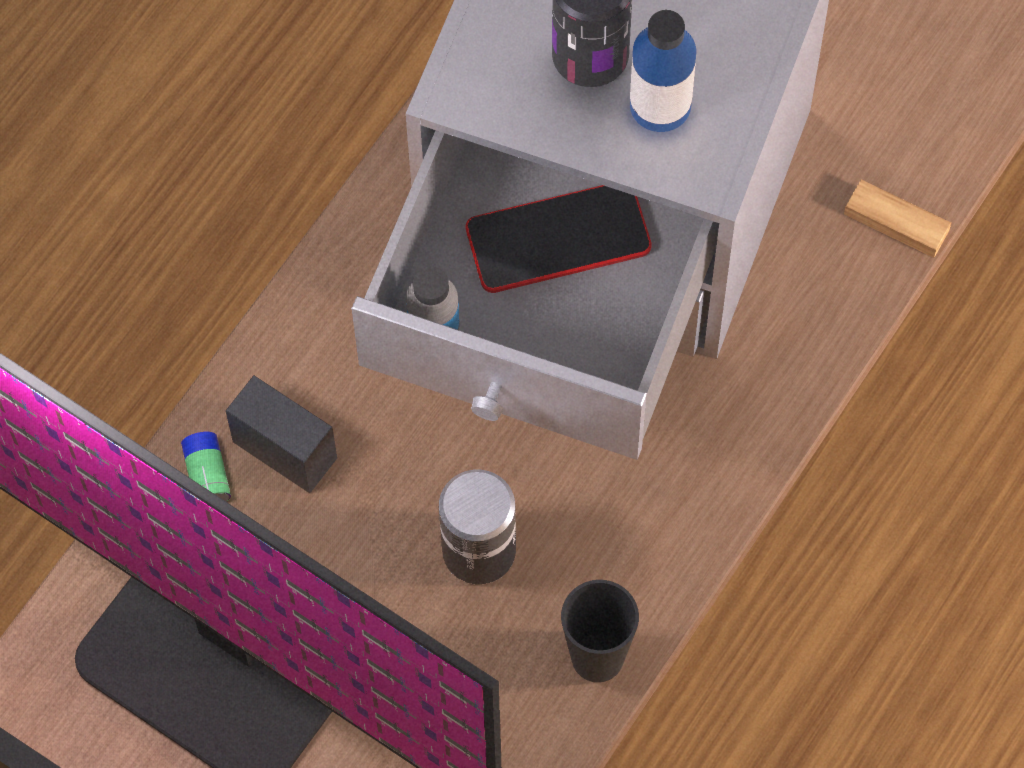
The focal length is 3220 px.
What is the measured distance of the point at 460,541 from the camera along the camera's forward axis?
109.27 inches

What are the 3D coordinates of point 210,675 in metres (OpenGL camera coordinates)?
(-0.265, -0.257, -2.833)

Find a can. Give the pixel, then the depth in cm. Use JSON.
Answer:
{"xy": [478, 526], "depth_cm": 276.6}

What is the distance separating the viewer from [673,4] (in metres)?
2.77

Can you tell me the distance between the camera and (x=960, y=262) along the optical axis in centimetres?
384.7

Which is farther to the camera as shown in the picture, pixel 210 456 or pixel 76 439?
pixel 210 456

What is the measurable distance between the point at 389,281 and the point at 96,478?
0.33m

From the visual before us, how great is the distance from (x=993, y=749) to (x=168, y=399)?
3.402ft

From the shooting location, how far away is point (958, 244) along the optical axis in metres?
3.86

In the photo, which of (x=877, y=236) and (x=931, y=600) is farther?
(x=931, y=600)

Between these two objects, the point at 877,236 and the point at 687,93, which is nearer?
the point at 687,93

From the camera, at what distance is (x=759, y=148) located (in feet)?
8.90

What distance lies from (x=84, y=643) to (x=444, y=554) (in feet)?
1.07

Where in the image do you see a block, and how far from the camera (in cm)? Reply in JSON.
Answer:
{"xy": [897, 218], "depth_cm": 299.1}

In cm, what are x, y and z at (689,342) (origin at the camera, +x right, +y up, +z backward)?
(16.1, 3.8, -291.6)

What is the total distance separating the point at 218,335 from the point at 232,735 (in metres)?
1.07

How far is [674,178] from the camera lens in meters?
2.70

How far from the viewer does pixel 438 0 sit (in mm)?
3990

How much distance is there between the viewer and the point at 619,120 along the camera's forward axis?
8.943 feet
